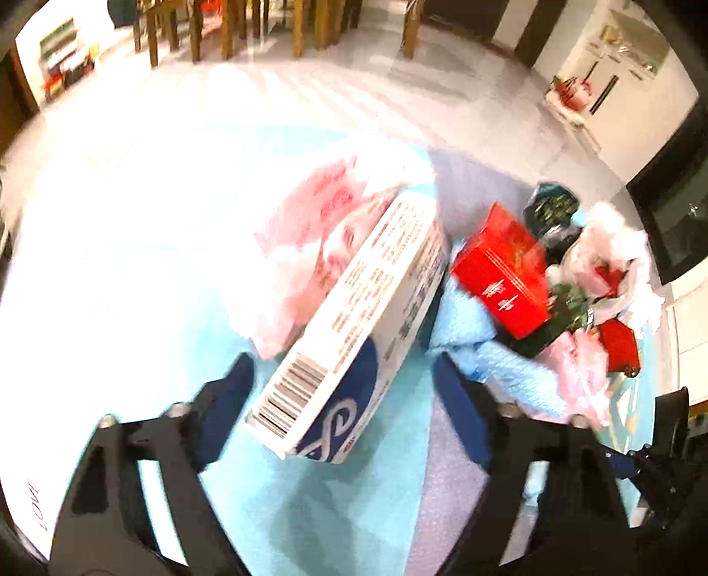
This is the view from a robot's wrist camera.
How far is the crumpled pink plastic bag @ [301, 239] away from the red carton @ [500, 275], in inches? The distance is about 3.7 inches.
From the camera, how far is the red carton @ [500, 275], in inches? It's roughly 4.5 inches from the lens.
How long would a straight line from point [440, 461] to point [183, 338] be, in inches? Best guess: 6.4 inches.
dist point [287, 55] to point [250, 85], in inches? The distance is about 14.2 inches.
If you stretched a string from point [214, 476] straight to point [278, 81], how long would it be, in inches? Somewhere around 43.3 inches.
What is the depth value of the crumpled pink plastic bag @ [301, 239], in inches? I'd say 4.7 inches.
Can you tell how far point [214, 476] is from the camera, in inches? 4.2 inches.
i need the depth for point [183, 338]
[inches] Roughly 5.2 inches from the viewpoint.
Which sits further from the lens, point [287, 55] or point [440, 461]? Point [287, 55], by depth.
